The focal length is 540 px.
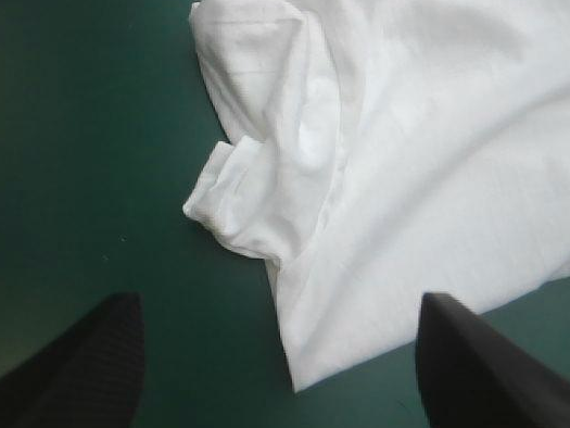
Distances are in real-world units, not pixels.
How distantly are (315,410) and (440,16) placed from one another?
239 mm

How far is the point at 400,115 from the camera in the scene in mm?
312

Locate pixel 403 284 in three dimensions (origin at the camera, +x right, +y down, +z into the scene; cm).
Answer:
(6.6, 3.9, 30.2)

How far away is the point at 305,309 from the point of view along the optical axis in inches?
11.54

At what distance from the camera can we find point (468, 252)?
12.03 inches

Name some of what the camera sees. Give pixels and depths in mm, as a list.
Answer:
- rolled sleeve (235, 199): 283 mm

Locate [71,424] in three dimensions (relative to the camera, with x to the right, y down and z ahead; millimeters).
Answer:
(-33, 32, 85)

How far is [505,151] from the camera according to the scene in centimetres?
31.3

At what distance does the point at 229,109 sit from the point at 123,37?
7.9 cm

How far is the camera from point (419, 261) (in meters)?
0.304

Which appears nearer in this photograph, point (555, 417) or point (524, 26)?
point (555, 417)

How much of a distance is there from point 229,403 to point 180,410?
0.026m

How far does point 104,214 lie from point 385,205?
159 mm

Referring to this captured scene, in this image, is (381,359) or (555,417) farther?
(381,359)

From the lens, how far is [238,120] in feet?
1.011

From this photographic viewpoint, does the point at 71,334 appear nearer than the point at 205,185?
Yes

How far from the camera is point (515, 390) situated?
8.1cm

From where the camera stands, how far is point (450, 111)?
31.4 centimetres
